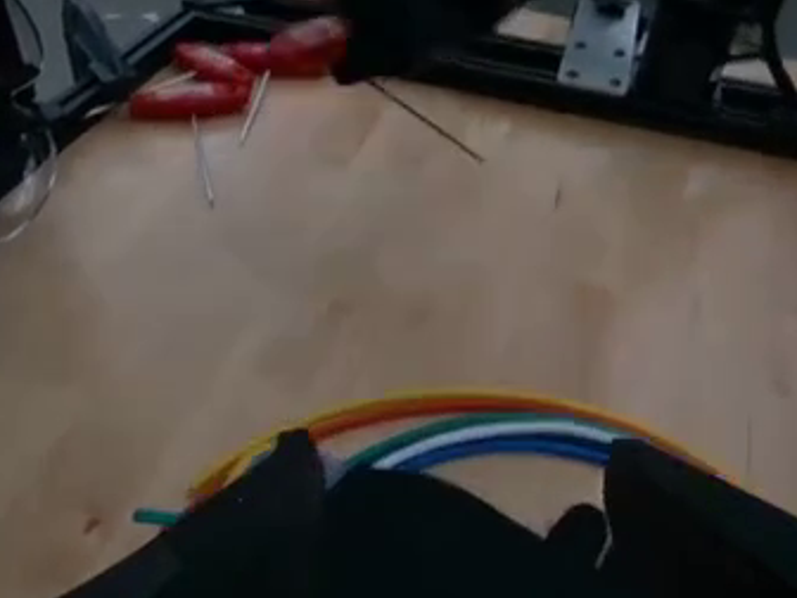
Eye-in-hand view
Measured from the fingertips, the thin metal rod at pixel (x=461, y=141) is forty-four centimetres away.
